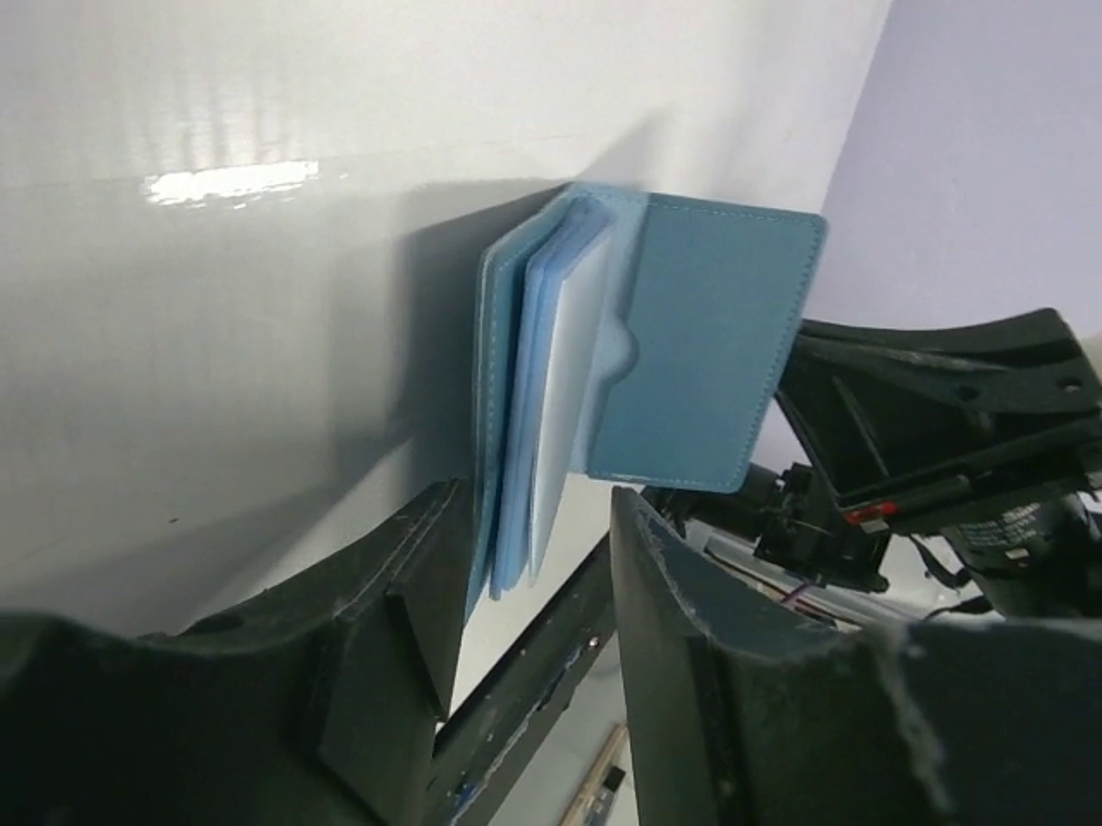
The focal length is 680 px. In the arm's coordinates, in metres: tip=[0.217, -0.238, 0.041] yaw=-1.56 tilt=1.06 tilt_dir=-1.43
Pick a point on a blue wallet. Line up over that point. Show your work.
Blue wallet: at (637, 322)
Where the gripper would land: (487, 470)
Error right in the image ≈ 0.085 m
Error up in the image ≈ -0.014 m, after correcting for the viewing angle (in raw pixels, the point is above the landing spot)
Image right, in the arm's axes = (cos(yaw), sin(yaw)) = (cos(-1.56), sin(-1.56)) = (0.011, -1.000)
Image up, in the arm's axes = (-sin(yaw), cos(yaw)) = (1.000, 0.011)
Move = error right · image right + error up · image up = 0.085 · (0.011, -1.000) + (-0.014) · (1.000, 0.011) = (-0.013, -0.085) m
Goal = tip + move = (0.217, -0.238) + (-0.013, -0.085) = (0.204, -0.323) m
Distance to move = √((-0.013)² + (-0.085)²) = 0.086 m
Lined up to begin with (within 0.02 m)? 0.086 ≥ 0.02, so no
